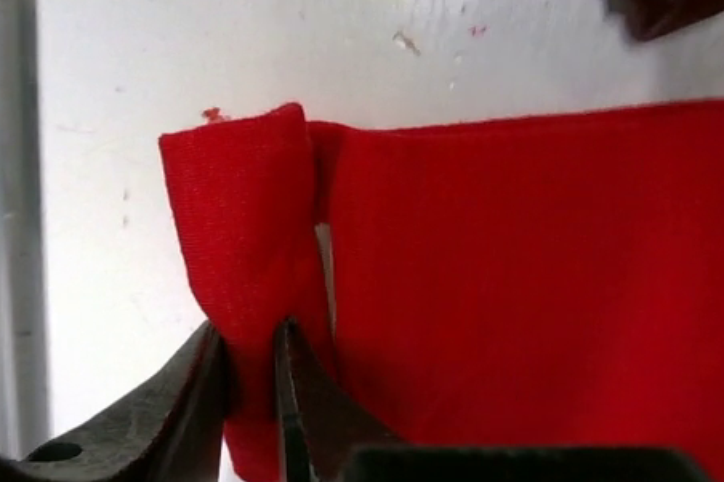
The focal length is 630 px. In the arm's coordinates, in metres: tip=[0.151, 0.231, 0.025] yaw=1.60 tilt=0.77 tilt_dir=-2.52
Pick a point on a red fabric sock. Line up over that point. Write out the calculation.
Red fabric sock: pixel (553, 281)
Where the gripper would land: (286, 312)
Offset right in the image ≈ 0.064 m
Offset up in the image ≈ 0.020 m
Image right, in the arm's axes = (cos(yaw), sin(yaw)) = (cos(1.60), sin(1.60)) = (-0.029, 1.000)
Image up, in the arm's axes = (-sin(yaw), cos(yaw)) = (-1.000, -0.029)
Move = offset right × image right + offset up × image up = 0.064 × (-0.029, 1.000) + 0.020 × (-1.000, -0.029) = (-0.022, 0.063) m
Target = tip + move = (0.151, 0.231) + (-0.022, 0.063) = (0.129, 0.294) m
Distance to move = √((-0.022)² + 0.063²) = 0.067 m
Already lined up (within 0.02 m)? 0.067 ≥ 0.02, so no
